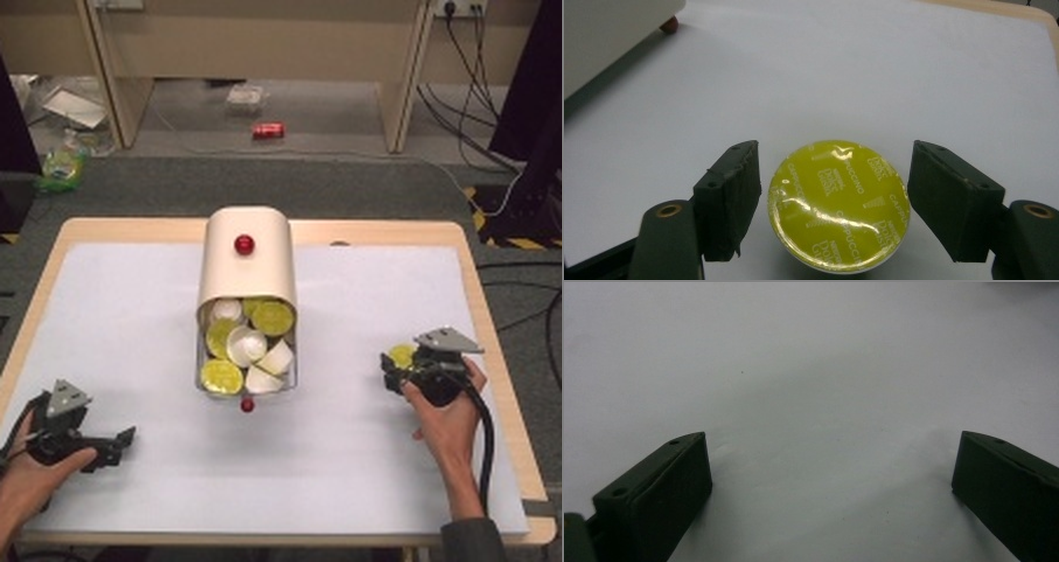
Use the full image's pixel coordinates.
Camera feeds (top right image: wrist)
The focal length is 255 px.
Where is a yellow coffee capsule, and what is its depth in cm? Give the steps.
Pixel: (838, 203)
Edge pixels: (768, 207), (908, 207)
Size in the image = 908 - 768 = 140 px
Actual size: about 4.9 cm
Depth = focal length * actual size / size in the image = 255 * 4.9 / 140 = 8.9 cm
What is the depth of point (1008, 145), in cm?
15.9
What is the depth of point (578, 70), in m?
0.151
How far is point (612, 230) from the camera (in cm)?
12.2
